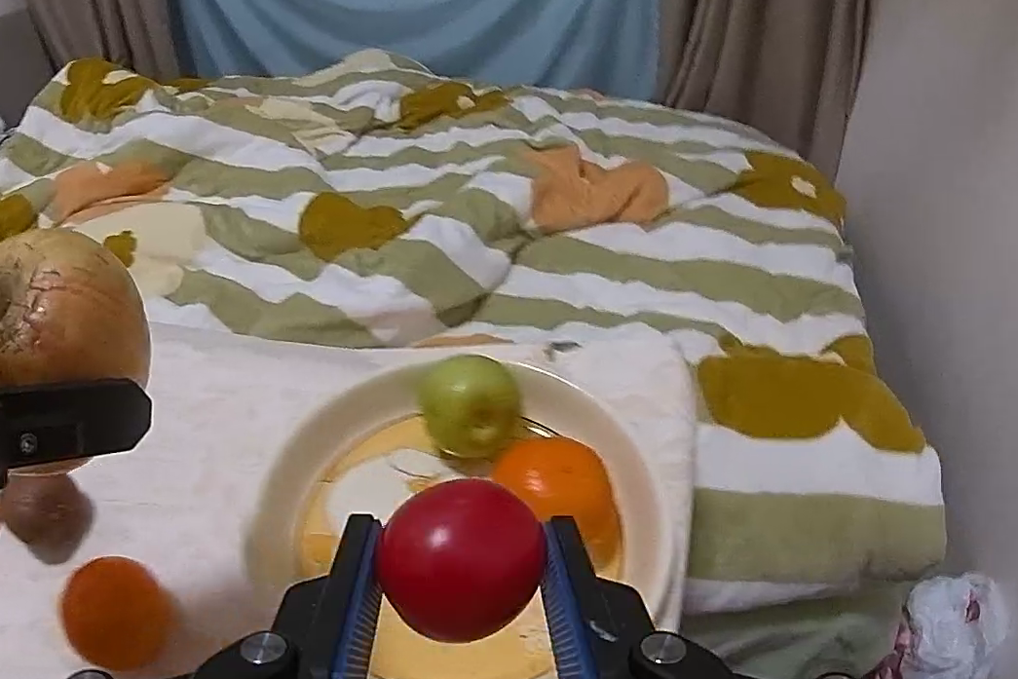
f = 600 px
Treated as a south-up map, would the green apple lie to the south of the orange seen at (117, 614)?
Yes.
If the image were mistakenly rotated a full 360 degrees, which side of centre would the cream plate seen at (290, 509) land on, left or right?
Left.
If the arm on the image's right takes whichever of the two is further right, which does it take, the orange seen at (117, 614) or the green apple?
The green apple.
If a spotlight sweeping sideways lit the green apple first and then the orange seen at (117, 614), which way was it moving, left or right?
Left.
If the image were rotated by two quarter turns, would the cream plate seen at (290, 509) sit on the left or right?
Right.
